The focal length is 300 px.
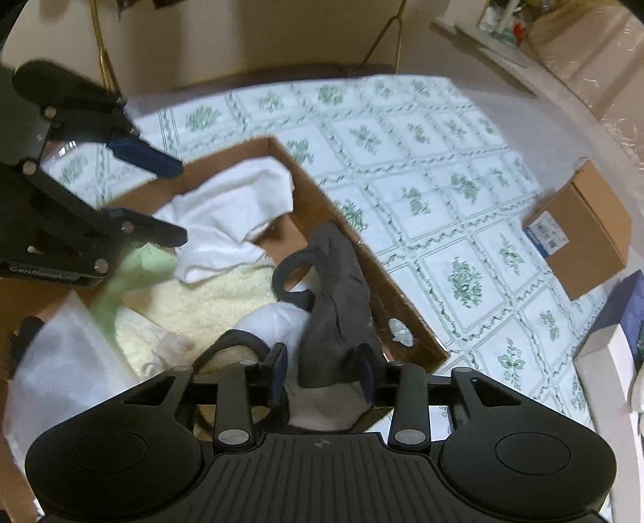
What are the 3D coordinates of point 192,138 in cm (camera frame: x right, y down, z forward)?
(-13.8, -14.9, 27.6)

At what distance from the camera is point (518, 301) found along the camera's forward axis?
267mm

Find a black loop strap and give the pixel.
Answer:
(288, 278)

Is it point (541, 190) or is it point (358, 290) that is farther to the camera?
point (541, 190)

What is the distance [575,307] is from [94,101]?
504mm

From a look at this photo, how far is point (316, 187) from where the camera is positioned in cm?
19.3

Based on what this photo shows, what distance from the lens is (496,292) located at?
26.7cm

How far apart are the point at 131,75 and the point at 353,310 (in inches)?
51.85

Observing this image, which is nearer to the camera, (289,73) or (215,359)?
(215,359)

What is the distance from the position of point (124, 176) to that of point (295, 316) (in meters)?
0.233

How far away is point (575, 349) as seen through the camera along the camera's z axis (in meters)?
0.258

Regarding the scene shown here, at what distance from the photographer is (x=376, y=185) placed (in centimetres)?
29.2

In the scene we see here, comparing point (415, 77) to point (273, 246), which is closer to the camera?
point (273, 246)

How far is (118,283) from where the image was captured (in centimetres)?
19.6

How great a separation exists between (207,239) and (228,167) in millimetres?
67

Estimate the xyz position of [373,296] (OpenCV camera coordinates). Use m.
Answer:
(0.034, 0.012, 0.195)

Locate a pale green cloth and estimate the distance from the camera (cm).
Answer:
[129,278], 20.0 cm

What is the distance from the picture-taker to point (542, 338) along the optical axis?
0.255 meters

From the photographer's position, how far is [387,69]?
1306 mm
